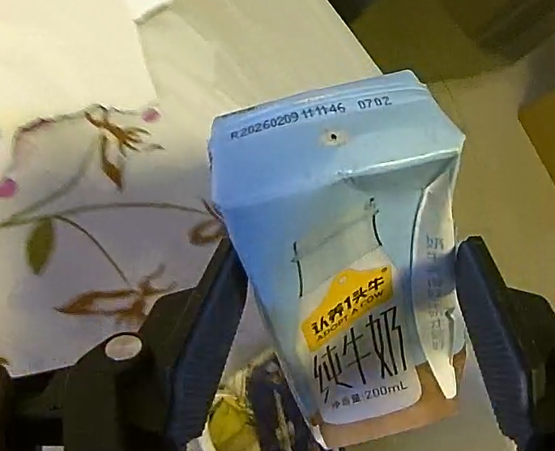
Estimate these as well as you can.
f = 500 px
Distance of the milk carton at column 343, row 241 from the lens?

approximately 10.7 cm

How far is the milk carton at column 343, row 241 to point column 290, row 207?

approximately 1.4 cm

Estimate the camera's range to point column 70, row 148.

approximately 22.9 cm

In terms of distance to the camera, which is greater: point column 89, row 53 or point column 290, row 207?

point column 89, row 53

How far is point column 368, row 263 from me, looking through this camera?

approximately 11.0 cm

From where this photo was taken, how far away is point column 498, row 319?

approximately 8.5 cm

